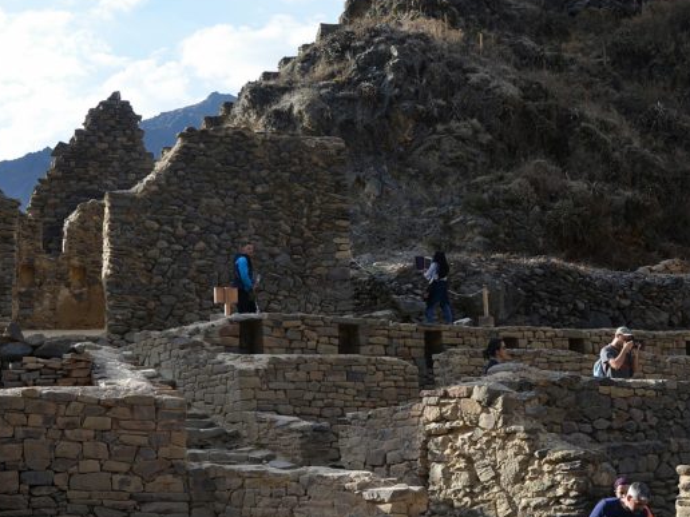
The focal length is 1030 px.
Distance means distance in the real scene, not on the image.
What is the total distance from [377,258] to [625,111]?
19311 mm

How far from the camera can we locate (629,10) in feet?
160

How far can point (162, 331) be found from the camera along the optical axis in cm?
1596

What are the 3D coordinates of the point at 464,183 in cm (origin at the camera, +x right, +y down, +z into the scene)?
(363, -226, 3117)

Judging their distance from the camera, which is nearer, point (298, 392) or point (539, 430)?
point (539, 430)

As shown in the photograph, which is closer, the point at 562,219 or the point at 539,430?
the point at 539,430

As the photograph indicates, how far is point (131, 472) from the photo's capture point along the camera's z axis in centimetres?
1004

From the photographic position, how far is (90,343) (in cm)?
1618

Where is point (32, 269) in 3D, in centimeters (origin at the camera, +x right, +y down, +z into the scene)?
(-660, 23, 2205)

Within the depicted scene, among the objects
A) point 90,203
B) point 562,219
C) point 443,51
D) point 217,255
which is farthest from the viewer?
point 443,51

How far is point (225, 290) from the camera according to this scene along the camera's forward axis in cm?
1556

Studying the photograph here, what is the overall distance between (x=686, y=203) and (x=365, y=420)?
24815 millimetres

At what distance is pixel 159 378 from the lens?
14282 millimetres

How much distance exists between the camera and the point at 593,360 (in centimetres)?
1671

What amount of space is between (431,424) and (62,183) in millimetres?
14628

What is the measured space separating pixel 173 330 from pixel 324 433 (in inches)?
168

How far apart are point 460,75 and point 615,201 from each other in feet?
23.4

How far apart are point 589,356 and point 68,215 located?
1208 cm

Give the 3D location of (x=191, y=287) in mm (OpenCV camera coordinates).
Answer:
(-2707, 524, 18364)

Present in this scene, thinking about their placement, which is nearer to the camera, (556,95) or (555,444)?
(555,444)

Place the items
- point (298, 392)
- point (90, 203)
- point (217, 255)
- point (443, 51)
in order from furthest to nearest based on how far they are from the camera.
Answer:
point (443, 51) → point (90, 203) → point (217, 255) → point (298, 392)

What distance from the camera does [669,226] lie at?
110 ft

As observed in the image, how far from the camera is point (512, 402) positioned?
418 inches
